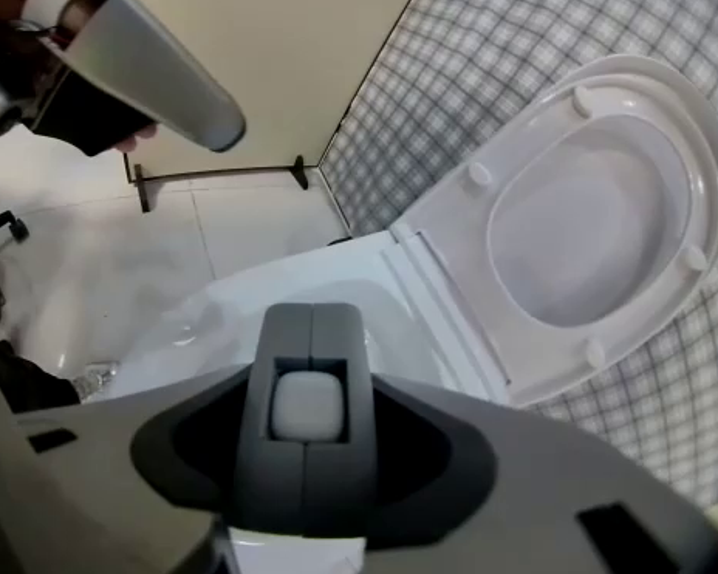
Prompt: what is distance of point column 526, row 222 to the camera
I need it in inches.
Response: 13.4

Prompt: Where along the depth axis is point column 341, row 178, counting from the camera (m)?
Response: 0.971

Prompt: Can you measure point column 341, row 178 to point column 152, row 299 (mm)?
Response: 869

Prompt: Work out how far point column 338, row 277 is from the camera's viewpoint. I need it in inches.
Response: 13.0

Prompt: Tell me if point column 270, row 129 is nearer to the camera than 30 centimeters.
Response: no

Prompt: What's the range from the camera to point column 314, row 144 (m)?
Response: 0.951

